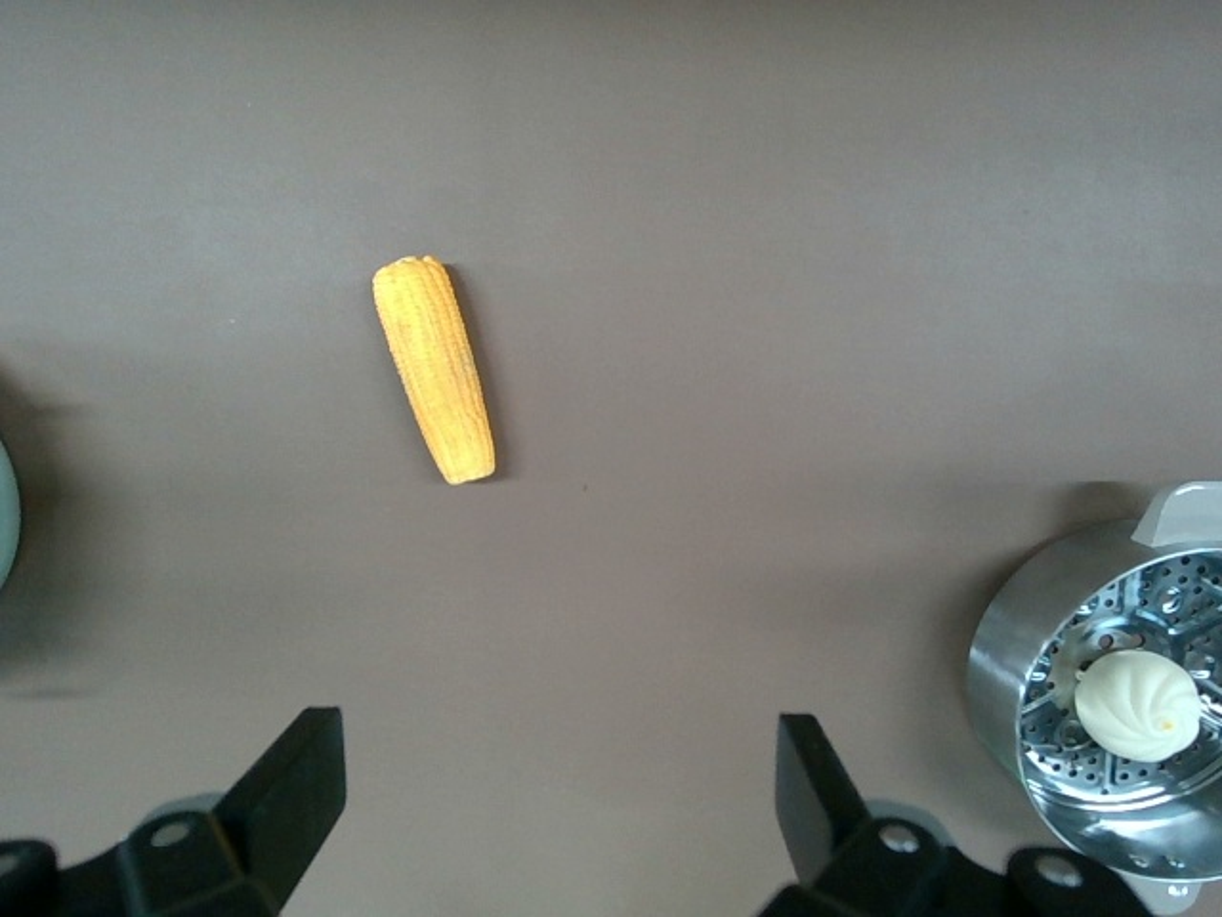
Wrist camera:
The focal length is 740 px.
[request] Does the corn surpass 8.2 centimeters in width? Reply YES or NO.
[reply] NO
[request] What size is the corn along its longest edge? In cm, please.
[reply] Looks like 15.1 centimeters.
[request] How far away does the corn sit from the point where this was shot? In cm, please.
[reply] Estimated at 47.9 centimeters.
